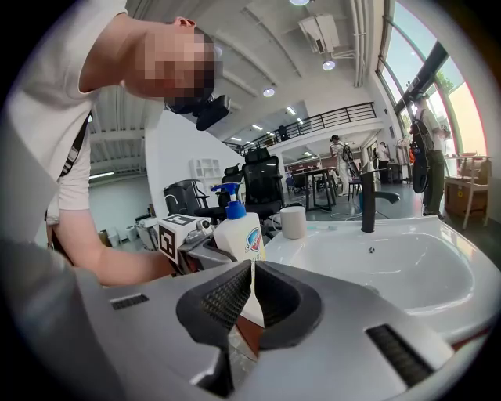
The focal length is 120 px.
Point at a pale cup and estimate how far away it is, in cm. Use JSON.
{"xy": [293, 222], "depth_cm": 36.1}
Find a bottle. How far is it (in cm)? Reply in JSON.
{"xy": [239, 230], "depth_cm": 16.0}
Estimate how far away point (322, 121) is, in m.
4.496
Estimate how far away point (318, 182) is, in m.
4.611
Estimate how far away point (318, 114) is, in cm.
451.0
